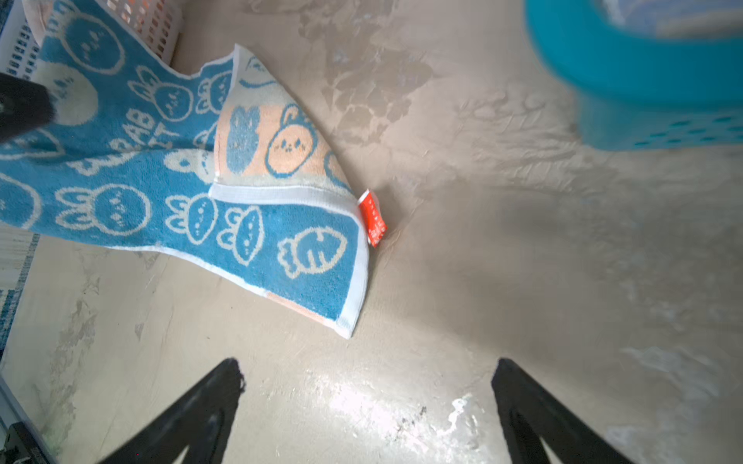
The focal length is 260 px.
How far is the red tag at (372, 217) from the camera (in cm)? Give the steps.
Real span ~ 3.3 cm
Opposite edges: (366, 191), (379, 241)
Span in the image = sqrt((379 - 366)**2 + (241 - 191)**2) = 52 px
Distance = focal length * real span / span in the image = 260 * 3.3 / 52 = 16.5 cm
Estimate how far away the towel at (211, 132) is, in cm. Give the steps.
Real span ~ 22.4 cm
Opposite edges: (171, 254), (240, 47)
Span in the image = sqrt((240 - 171)**2 + (254 - 47)**2) = 218 px
Distance = focal length * real span / span in the image = 260 * 22.4 / 218 = 26.7 cm
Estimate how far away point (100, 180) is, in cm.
25.6
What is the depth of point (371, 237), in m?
0.18
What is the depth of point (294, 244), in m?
0.22
